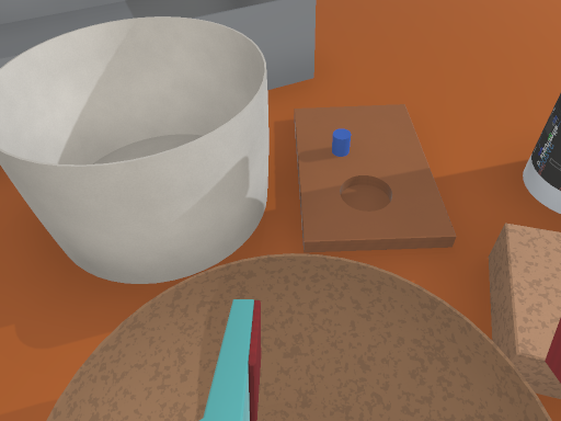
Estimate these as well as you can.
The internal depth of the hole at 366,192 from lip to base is 0.8 cm.
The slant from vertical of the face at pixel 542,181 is 1°.
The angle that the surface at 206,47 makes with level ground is 89°.
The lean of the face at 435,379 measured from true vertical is 31°.
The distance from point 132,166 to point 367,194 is 15.3 cm.
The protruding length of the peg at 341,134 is 1.4 cm.
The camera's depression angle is 46°.
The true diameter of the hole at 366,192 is 3.2 cm.
